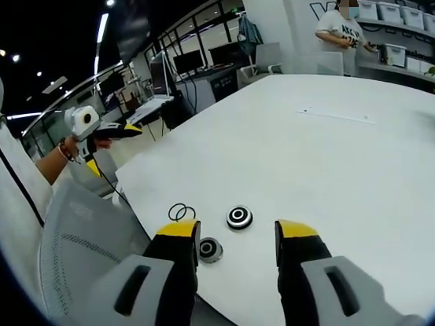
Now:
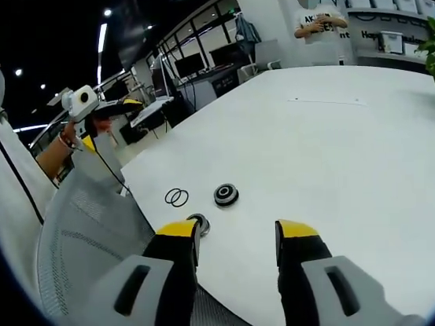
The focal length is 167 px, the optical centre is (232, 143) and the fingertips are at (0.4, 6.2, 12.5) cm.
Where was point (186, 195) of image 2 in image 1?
[192, 213]
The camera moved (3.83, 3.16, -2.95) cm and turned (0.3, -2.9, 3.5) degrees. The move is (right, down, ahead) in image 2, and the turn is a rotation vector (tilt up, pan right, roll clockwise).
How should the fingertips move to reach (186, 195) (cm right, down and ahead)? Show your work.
Match in image 1: (192, 213)
Lens distortion: too large to triangulate
Estimated depth ≈ 33.3 cm
Right of the camera ≈ -9.8 cm
Down from the camera ≈ 11.2 cm
From the fingertips = (right, down, depth) - fingertips = (-9.8, 11.2, 33.3) - (0.4, 6.2, 12.5) = (-10.2, 5.0, 20.8) cm
Would closing now pinch that exact spot? no
